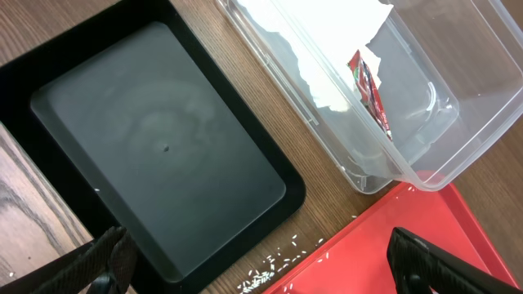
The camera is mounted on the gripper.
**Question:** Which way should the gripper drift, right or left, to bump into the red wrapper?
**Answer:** right

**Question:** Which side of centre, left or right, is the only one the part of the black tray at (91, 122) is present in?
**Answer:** left

